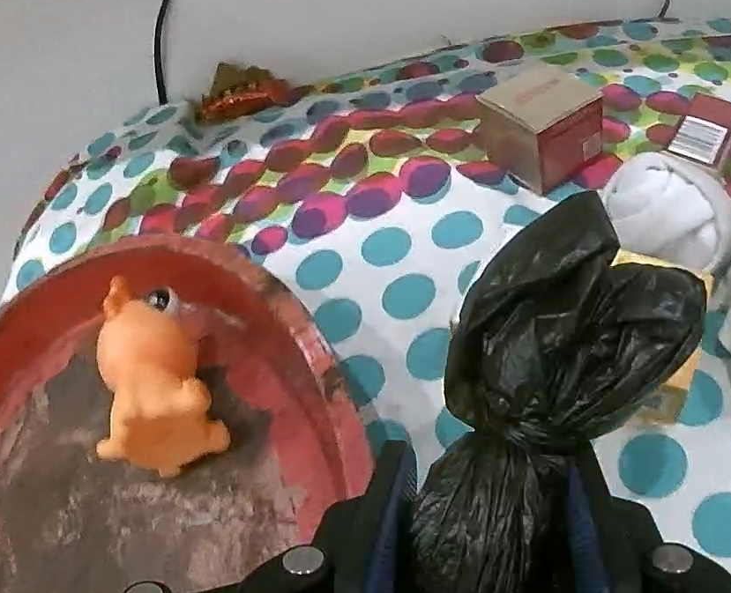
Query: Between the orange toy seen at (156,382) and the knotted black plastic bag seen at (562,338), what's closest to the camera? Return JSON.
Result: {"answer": "knotted black plastic bag"}
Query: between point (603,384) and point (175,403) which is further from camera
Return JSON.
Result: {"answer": "point (175,403)"}
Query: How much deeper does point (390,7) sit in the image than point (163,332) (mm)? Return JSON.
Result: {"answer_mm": 130}
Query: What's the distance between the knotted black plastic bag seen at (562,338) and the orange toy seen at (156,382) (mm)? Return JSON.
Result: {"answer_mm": 154}
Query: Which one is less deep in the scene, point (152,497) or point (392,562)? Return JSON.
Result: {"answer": "point (392,562)"}
